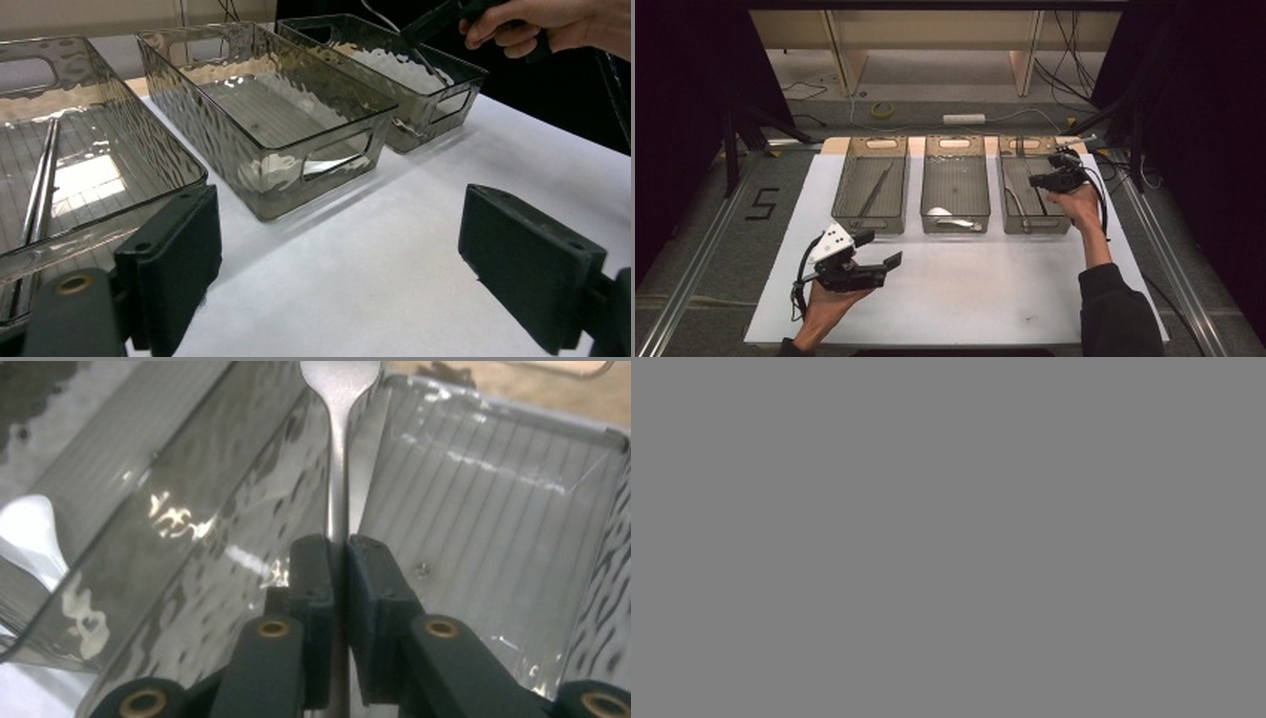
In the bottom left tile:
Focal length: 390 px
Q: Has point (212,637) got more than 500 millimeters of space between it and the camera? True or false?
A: false
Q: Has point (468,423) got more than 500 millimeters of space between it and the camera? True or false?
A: false
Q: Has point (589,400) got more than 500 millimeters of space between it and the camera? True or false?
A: false
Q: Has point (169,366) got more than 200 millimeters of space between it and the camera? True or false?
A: true
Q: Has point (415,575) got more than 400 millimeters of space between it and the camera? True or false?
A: false
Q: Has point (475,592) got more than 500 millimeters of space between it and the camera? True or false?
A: false
